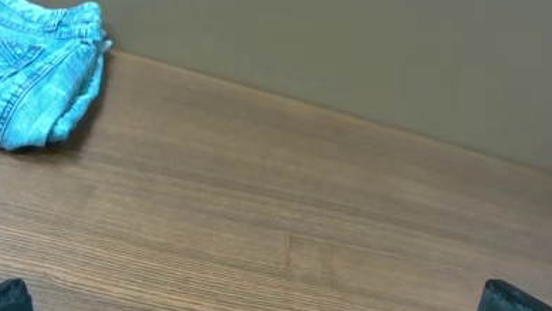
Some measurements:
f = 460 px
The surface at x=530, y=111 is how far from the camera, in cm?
63.2
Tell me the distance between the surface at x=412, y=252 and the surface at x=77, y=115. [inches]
12.8
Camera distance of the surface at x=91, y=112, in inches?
17.5
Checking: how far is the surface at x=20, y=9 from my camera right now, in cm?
49.6
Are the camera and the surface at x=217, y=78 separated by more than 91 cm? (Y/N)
N
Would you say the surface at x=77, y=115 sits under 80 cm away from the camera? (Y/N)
Y
